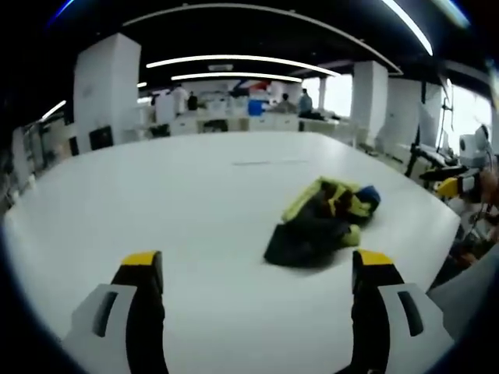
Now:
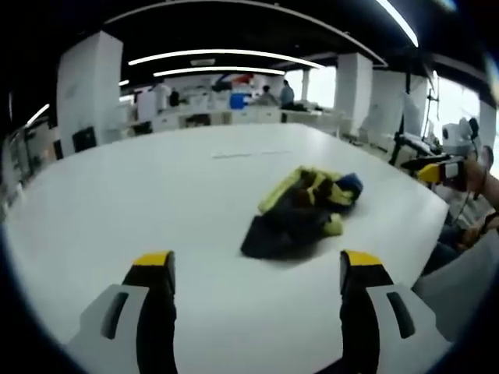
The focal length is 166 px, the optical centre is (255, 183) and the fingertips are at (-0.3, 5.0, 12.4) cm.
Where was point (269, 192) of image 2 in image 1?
[292, 201]
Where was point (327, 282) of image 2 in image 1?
[343, 290]
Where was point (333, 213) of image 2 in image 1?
[352, 224]
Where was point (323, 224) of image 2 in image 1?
[343, 234]
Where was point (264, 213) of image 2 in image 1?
[287, 222]
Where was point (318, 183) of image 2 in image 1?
[339, 194]
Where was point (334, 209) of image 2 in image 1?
[353, 221]
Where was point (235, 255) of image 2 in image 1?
[257, 262]
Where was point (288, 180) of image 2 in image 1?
[309, 190]
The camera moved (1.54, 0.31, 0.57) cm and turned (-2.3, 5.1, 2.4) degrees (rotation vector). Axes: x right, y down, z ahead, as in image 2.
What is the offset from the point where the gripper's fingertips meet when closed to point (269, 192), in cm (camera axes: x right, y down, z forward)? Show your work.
Same point in image 1: (292, 201)
Lens distortion: small
Without the rotation = (292, 201) rotated by (2.3, -5.1, -2.4) degrees = (277, 193)
Parallax in x = 277 - 269 = 8 px, too small to triangulate
Estimated depth ≈ 35.9 cm
Right of the camera = (x - centre x) · depth / focal length = (269 - 255) · 35.9 / 166 = 3.0 cm
Down from the camera = (y - centre y) · depth / focal length = (192 - 183) · 35.9 / 166 = 1.9 cm
Offset = (right, down, depth) - fingertips = (3.0, 1.9, 35.9) - (-0.3, 5.0, 12.4) = (3.3, -3.1, 23.5) cm
Would closing now pinch that exact spot? no
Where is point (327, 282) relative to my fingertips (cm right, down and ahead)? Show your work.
Same point in image 1: (343, 290)
Lens distortion: too large to triangulate
Estimated depth ≈ 17.1 cm
Right of the camera ≈ 9.2 cm
Down from the camera ≈ 12.8 cm
Offset = (right, down, depth) - fingertips = (9.2, 12.8, 17.1) - (-0.3, 5.0, 12.4) = (9.5, 7.8, 4.7) cm
Would closing now pinch that exact spot? no
